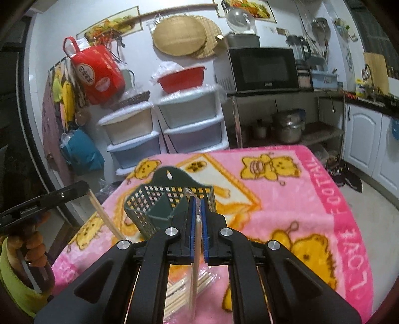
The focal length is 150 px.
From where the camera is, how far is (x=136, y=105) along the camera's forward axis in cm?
72.0

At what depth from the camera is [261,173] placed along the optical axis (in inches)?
18.45

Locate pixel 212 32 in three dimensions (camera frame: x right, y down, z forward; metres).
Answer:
(0.108, -0.971, 0.818)

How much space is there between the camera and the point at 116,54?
0.804 metres

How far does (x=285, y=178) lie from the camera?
0.409 meters

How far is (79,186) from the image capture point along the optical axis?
0.152 m

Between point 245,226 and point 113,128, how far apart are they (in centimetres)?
80.7

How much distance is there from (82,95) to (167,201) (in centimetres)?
116.4

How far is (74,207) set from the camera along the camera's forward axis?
112.9 centimetres

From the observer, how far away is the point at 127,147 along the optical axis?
78.5 centimetres

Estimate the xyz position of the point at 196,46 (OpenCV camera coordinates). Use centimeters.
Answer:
(-1.0, -82.0, 84.6)

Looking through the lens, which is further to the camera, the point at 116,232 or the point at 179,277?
the point at 179,277

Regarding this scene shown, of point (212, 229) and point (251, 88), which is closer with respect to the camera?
point (212, 229)

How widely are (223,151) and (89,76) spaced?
897 millimetres

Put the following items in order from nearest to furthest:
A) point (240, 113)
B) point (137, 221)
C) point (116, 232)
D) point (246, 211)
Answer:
point (116, 232) < point (137, 221) < point (246, 211) < point (240, 113)

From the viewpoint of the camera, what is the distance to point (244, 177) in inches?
18.59

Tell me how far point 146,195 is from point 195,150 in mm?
563
